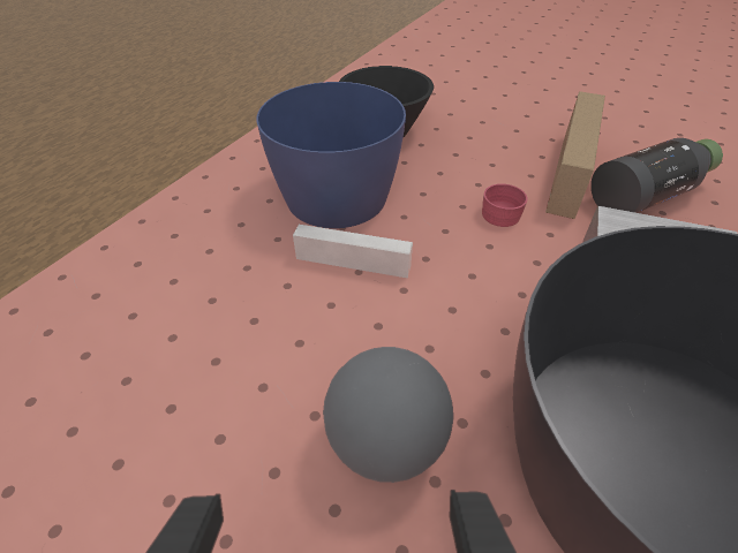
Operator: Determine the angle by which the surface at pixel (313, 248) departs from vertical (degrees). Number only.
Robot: 0
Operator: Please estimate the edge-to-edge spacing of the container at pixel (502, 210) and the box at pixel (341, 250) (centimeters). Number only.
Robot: 8.6
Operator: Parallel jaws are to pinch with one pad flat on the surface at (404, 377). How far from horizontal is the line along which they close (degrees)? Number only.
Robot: 80
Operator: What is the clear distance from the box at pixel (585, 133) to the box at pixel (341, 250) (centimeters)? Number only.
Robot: 13.9
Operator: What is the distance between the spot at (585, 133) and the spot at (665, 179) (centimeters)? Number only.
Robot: 7.5
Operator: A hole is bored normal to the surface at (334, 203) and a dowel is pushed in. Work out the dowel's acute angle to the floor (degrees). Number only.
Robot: 11
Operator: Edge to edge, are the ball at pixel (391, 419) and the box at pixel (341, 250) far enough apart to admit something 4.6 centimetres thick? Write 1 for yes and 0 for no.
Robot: 1
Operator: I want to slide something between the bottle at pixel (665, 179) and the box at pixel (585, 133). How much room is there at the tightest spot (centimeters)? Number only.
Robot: 0.4
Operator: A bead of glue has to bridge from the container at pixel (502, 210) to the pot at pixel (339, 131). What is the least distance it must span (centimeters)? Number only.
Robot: 7.7
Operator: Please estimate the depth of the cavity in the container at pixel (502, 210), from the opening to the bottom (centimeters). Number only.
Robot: 1.7
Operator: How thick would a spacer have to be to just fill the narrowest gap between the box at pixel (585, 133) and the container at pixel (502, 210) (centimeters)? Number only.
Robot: 2.1
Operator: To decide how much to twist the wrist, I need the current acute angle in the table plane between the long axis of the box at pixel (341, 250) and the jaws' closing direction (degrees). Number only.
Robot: 14
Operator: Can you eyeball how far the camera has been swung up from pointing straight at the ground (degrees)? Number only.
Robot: 44
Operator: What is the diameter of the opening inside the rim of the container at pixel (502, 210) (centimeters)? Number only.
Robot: 3.3
